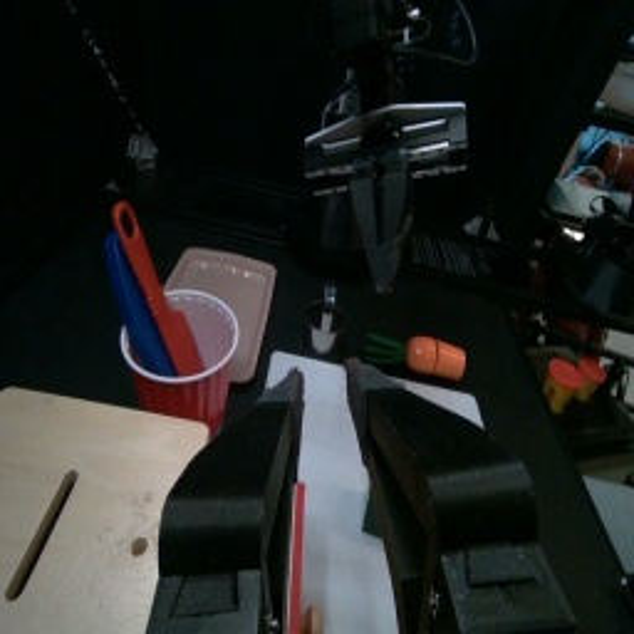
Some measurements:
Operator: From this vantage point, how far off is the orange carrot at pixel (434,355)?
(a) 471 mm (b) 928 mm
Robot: a
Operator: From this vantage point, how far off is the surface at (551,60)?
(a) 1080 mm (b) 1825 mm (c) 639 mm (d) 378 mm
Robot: c
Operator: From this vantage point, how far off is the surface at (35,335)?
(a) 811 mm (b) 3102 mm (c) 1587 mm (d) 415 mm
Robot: d
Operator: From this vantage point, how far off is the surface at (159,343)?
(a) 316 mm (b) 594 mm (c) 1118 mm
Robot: a
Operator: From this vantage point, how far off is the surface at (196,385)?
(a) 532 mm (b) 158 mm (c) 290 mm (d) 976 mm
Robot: c
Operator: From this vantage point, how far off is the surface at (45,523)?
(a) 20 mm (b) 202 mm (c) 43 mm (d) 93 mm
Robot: b
